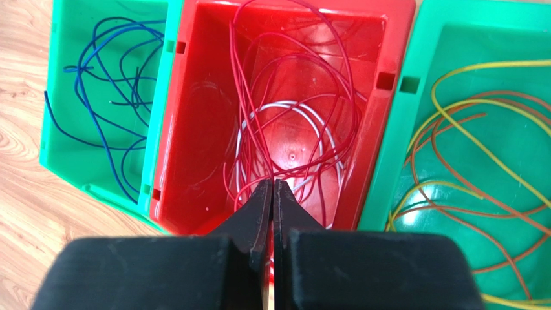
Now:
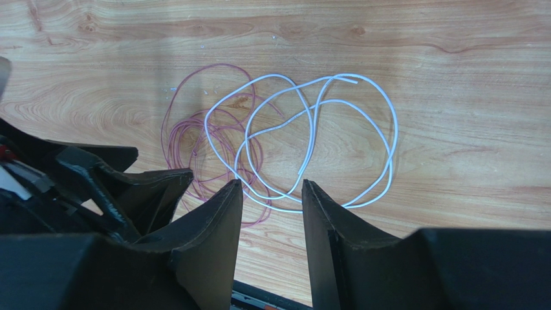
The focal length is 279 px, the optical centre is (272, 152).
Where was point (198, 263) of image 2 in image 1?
on the gripper
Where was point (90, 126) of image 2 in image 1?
out of view
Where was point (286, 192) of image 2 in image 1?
out of view
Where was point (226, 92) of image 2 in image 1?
out of view
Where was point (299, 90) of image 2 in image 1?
out of view
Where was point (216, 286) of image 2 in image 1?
on the gripper
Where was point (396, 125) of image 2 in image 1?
out of view
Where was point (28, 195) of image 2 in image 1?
out of view
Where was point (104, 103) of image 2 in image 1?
out of view
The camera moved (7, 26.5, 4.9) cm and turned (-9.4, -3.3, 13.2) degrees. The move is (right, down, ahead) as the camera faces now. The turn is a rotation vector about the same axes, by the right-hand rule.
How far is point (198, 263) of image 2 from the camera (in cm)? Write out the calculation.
Match in image 1: it moves with the camera, so can't triangulate
Estimated depth: about 6.6 cm
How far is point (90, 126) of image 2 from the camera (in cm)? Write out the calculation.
Match in image 1: out of view, so can't triangulate
Estimated depth: about 34.1 cm
